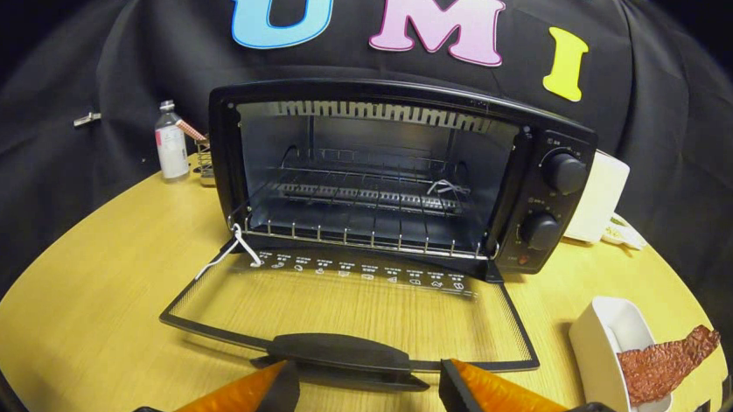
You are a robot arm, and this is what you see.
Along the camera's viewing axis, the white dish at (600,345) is 13 centimeters out.
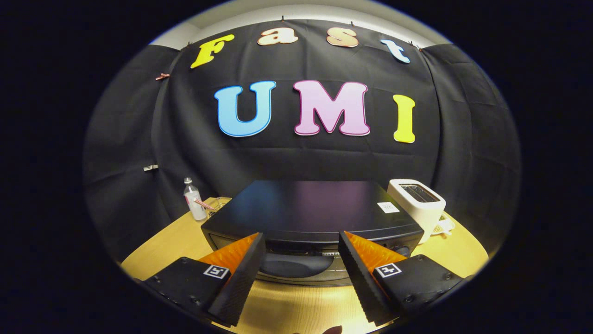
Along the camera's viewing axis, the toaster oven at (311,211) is 23 centimeters out.
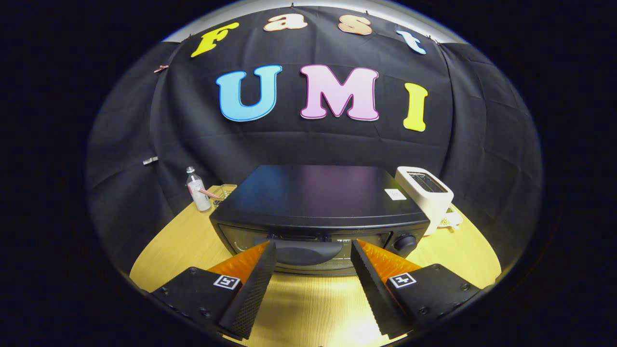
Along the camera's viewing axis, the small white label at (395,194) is 24 centimeters out.
